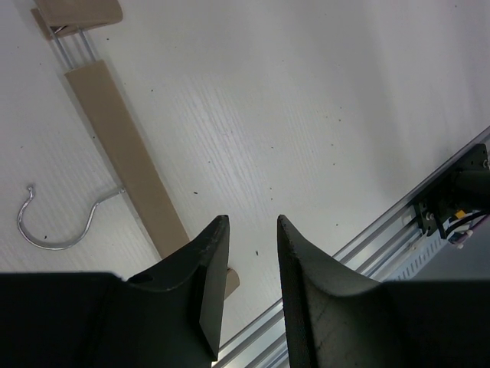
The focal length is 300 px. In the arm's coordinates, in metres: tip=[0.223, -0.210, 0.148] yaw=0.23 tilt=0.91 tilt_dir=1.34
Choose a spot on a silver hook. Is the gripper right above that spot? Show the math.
Silver hook: at (48, 245)
Spot straight below the gripper: (177, 194)
Error right in the picture ≈ -0.099 m
Error up in the picture ≈ -0.033 m
Picture right, in the arm's axes = (cos(yaw), sin(yaw)) = (cos(0.23), sin(0.23)) = (0.974, 0.228)
Picture up, in the arm's axes = (-sin(yaw), cos(yaw)) = (-0.228, 0.974)
Move = error right · picture right + error up · picture up = -0.099 · (0.974, 0.228) + (-0.033) · (-0.228, 0.974) = (-0.089, -0.055) m
New position = tip + move = (0.223, -0.210) + (-0.089, -0.055) = (0.134, -0.265) m
Length of the move = √((-0.089)² + (-0.055)²) = 0.105 m
Lined up (within 0.02 m)? 0.105 ≥ 0.02, so no
